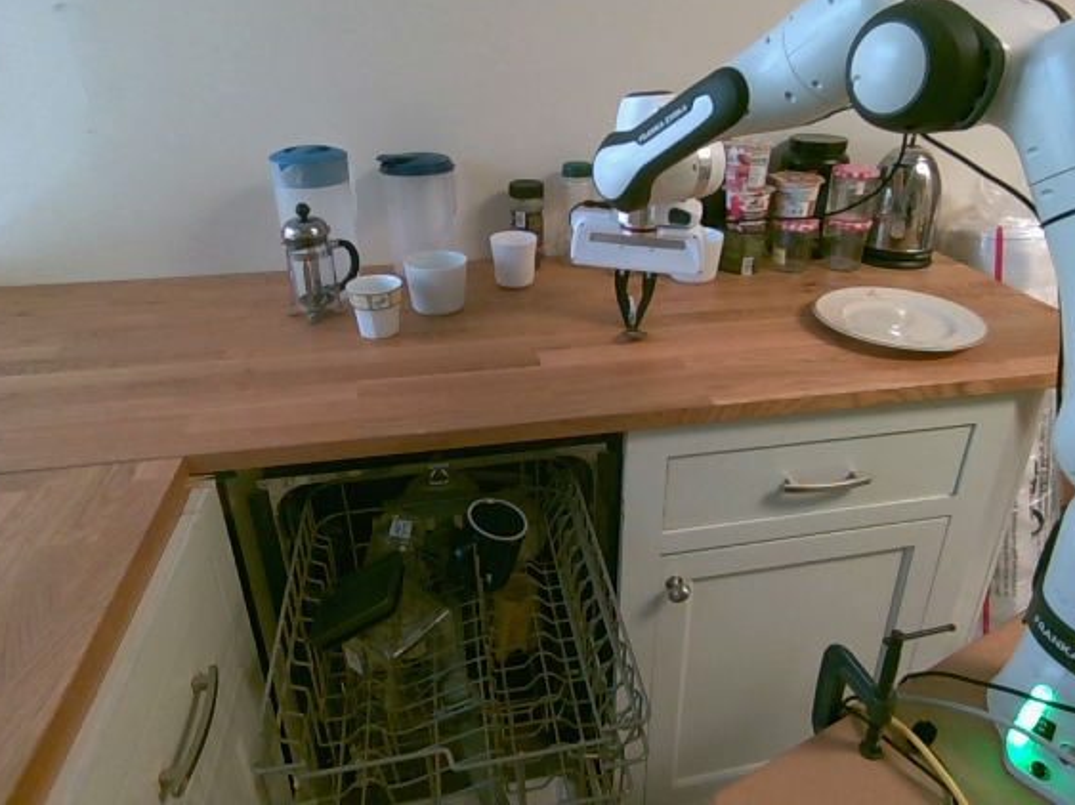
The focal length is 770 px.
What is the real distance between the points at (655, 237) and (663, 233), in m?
0.02
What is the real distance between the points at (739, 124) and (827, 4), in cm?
13.8
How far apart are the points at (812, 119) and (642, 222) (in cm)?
32.0
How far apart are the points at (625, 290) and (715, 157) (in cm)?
26.6
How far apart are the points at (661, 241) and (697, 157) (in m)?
0.18
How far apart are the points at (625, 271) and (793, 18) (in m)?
0.46
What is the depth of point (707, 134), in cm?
81.5
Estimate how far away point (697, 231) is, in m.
1.08
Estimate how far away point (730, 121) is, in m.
0.80
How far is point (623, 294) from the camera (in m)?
1.16
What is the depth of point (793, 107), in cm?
77.2
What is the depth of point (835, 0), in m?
0.70
